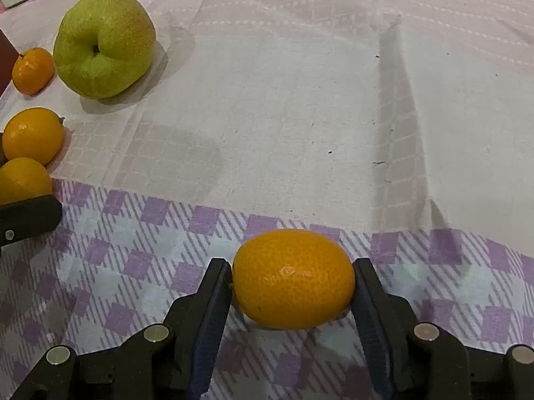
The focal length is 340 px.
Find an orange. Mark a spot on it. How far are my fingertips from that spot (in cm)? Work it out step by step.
Where the fingertips would meet: pixel (291, 275), depth ≈ 12.9 cm
Orange: pixel (292, 278), depth ≈ 9.8 cm
Ahead = object depth - fingertip depth = 9.8 - 12.9 = -3.1 cm
Right of the fingertips ≈ 0.0 cm
Down from the fingertips ≈ -0.8 cm
Total distance = √(ahead² + right² + down²) = √((-3.1)² + 0.0² + (-0.8)²) = 3.2 cm
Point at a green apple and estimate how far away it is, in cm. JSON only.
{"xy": [102, 52], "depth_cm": 15.5}
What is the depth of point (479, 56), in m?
0.170
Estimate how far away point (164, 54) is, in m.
0.199
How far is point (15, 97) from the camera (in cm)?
21.4
